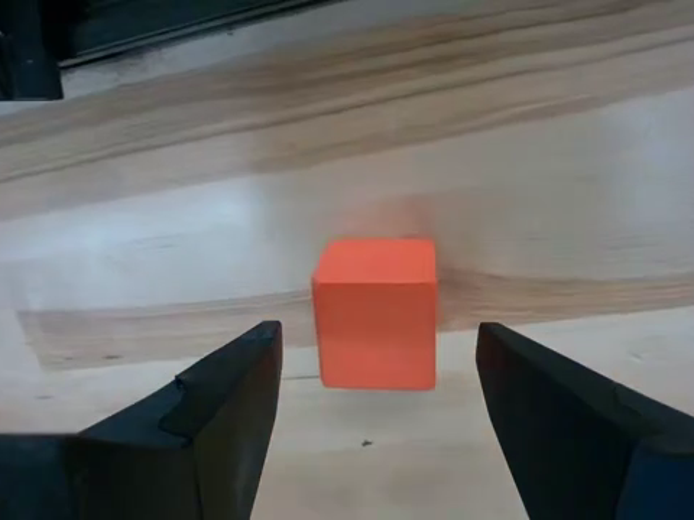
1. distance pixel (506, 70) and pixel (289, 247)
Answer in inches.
around 3.0 in
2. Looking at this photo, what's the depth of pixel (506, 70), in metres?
around 0.118 m
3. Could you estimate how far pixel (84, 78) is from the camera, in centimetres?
around 13.3 cm
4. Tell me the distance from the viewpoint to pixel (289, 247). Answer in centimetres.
around 14.3 cm
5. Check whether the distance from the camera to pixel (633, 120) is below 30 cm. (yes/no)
yes
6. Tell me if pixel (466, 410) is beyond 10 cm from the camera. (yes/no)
yes
